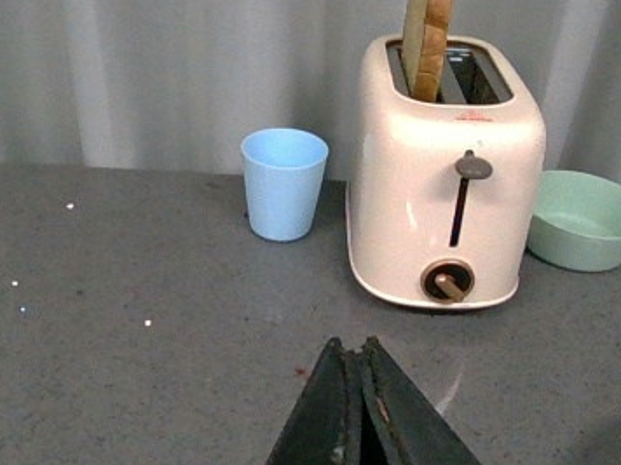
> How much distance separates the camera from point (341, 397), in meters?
Approximately 0.084 m
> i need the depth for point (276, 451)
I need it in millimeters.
Approximately 75 mm
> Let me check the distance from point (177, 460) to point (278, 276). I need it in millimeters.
Approximately 202 mm
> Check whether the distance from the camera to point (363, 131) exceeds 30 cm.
Yes
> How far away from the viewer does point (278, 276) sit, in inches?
Approximately 23.3 in
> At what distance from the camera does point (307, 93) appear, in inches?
Approximately 28.5 in
